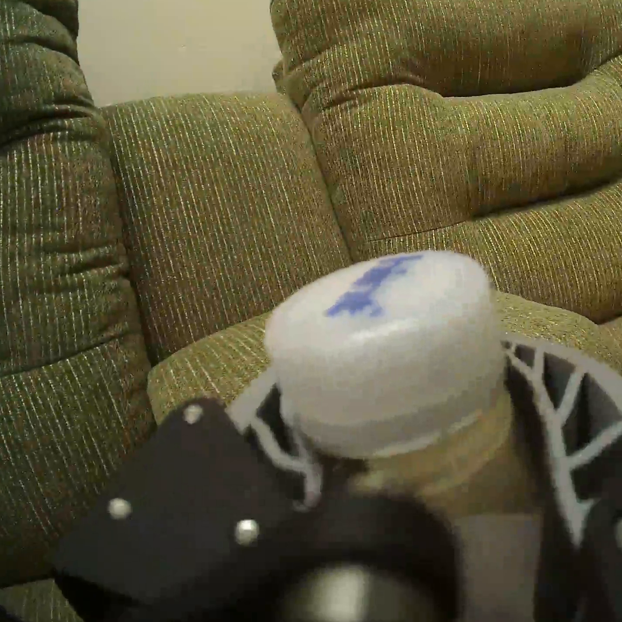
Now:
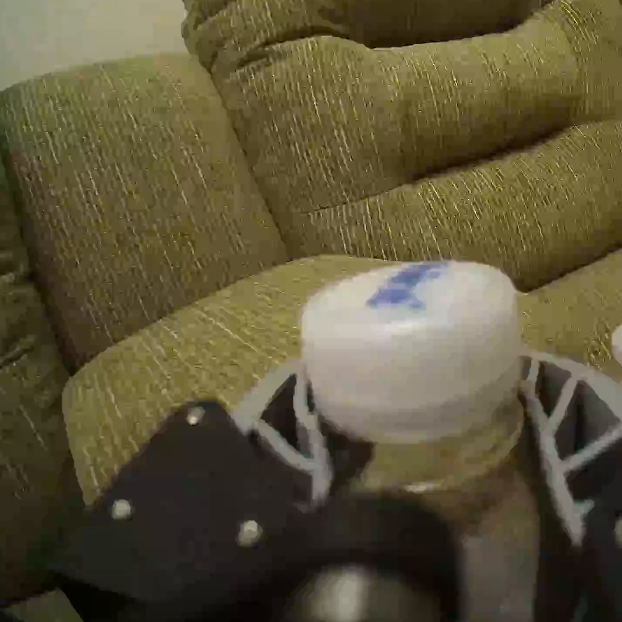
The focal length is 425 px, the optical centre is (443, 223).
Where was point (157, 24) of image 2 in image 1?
[255, 64]
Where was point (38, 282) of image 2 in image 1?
[134, 278]
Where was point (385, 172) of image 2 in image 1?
[452, 208]
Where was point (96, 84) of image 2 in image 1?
[200, 111]
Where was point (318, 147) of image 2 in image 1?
[394, 182]
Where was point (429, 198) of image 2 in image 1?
[489, 235]
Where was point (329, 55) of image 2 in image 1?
[408, 101]
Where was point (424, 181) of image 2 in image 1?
[486, 219]
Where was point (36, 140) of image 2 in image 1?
[143, 153]
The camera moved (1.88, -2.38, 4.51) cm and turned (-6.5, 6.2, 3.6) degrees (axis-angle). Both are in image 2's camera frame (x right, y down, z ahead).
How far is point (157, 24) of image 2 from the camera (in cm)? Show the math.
Match in image 1: (255, 64)
Lens distortion: too large to triangulate
Estimated depth ~ 73.1 cm
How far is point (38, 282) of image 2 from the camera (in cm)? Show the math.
Match in image 1: (134, 278)
Lens distortion: too large to triangulate
Estimated depth ~ 37.8 cm
